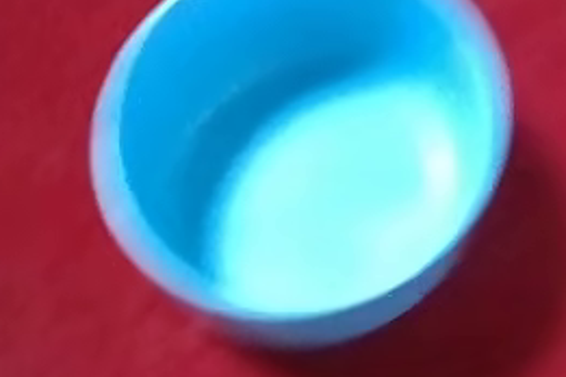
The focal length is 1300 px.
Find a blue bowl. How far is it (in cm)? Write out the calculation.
Location: (111, 150)
Opposite edges: (135, 32), (470, 232)
Span in the image = sqrt((470 - 135)**2 + (232 - 32)**2) = 390 px
Actual span ~ 11.5 cm
Depth = focal length * actual span / span in the image = 1300 * 11.5 / 390 = 38.3 cm
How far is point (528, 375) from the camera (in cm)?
40.4
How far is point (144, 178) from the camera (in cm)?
40.4
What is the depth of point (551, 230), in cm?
42.1
